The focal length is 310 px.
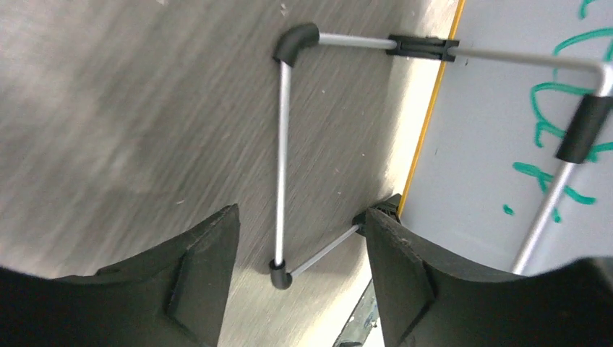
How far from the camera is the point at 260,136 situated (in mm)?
151

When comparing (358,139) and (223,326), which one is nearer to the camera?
(223,326)

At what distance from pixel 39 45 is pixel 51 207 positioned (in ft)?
0.158

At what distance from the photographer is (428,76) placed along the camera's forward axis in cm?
26.6

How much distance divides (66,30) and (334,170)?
159 millimetres

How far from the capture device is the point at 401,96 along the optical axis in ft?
0.805

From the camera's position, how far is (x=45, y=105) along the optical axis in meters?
0.087

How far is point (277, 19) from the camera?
13.2 centimetres

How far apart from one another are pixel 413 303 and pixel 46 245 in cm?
11.5

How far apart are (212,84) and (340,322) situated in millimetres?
311

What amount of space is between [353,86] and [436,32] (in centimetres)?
11.0

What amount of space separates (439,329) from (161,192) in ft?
0.350

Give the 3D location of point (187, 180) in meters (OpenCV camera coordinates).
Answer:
(-0.050, 0.002, 0.131)

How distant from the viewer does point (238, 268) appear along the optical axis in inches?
7.04

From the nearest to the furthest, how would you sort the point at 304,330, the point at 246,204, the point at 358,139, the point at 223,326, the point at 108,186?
1. the point at 108,186
2. the point at 246,204
3. the point at 223,326
4. the point at 358,139
5. the point at 304,330

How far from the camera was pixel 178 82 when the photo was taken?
112mm

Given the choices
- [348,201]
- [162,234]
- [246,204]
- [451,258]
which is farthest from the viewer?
[348,201]

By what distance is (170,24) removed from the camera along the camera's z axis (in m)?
0.102

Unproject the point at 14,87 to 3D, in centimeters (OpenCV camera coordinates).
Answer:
(-7.6, -2.3, 8.1)

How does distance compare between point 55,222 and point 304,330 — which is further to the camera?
point 304,330

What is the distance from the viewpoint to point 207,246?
0.333 ft

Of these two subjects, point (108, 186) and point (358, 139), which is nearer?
point (108, 186)

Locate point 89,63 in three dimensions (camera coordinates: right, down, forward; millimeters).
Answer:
(-63, -33, 90)
